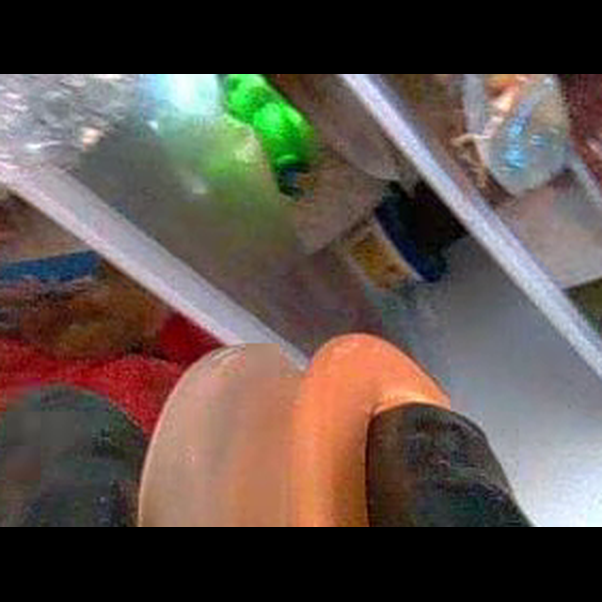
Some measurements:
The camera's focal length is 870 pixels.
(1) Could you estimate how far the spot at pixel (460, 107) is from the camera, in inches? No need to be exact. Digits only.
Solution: 17
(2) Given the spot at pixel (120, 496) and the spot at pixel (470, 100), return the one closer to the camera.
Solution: spot at pixel (120, 496)
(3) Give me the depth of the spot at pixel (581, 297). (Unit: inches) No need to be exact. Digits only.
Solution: 23
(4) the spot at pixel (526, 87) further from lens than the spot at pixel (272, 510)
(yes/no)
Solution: Yes.
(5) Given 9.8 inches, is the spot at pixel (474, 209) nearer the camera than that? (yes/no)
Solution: No.
